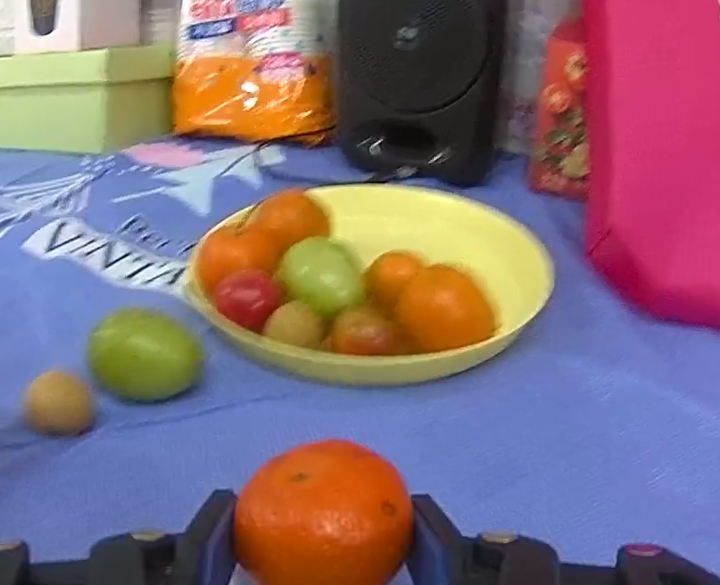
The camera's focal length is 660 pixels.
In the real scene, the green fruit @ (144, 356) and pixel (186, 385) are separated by 2.1 centimeters, point to point.
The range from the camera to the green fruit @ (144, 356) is 24.3 centimeters.
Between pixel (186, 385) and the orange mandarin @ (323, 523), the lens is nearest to the orange mandarin @ (323, 523).
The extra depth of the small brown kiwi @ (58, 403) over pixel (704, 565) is 4.1 centimeters.
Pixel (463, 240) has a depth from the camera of 38.5 centimeters.
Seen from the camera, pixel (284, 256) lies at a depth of 33.8 centimeters.
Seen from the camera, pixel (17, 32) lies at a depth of 57.6 centimeters.
